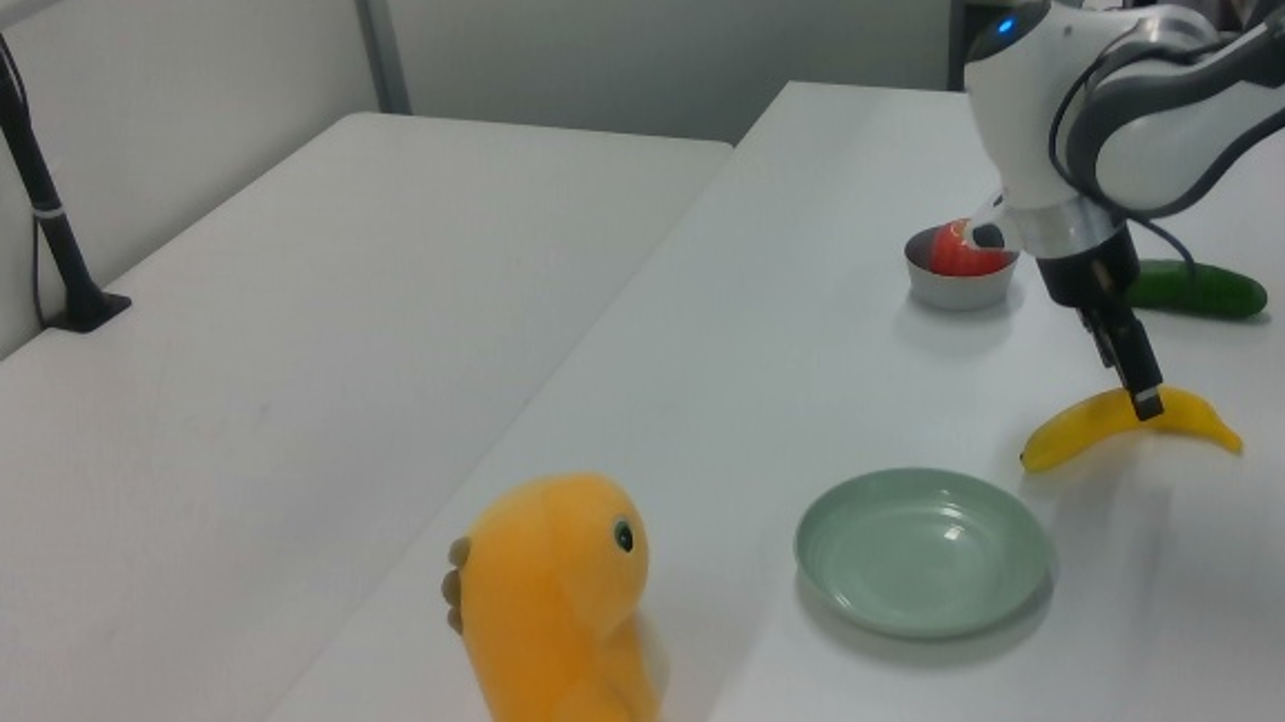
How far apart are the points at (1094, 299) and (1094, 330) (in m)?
0.040
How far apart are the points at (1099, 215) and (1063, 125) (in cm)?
8.1
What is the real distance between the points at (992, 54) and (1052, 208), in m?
0.128
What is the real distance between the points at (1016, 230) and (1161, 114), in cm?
20.1
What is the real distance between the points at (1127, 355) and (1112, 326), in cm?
3.4
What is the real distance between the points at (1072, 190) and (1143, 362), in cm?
15.4
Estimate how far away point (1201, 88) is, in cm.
87.3
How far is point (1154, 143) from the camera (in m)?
0.890
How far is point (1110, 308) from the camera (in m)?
1.088
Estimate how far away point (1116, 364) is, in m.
1.111
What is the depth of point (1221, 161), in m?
0.898
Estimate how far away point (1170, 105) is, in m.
0.882
